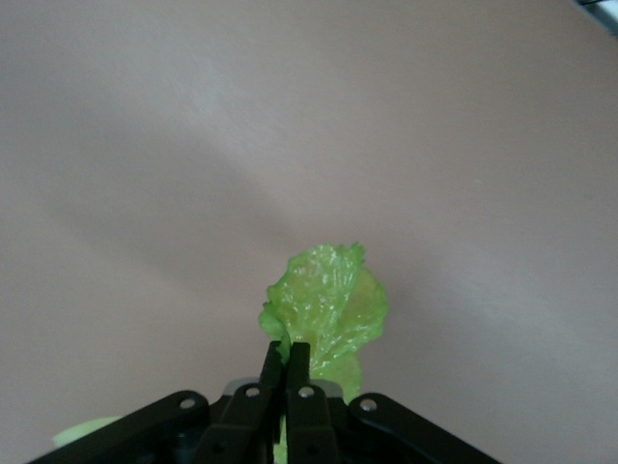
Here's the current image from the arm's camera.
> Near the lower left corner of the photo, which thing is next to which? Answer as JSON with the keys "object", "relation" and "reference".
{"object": "pale green piece", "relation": "next to", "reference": "left arm of the black gripper"}
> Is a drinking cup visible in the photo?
No, there isn't one.
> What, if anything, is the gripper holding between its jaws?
It is holding a crinkled green leaf that looks like lettuce.
> The spot at (x=226, y=157) further away than the crinkled green leaf at pixel (x=329, y=309)?
yep
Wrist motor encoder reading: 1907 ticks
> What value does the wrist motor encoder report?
1907 ticks
> How far away does the spot at (x=437, y=103) sit from the point where this was shot? Give it in meters. Leave out the unit.
0.338
> Please compute the straight-line distance between the crinkled green leaf at pixel (x=329, y=309) and the spot at (x=226, y=157). Give it in meters. Leave out the unit.
0.217
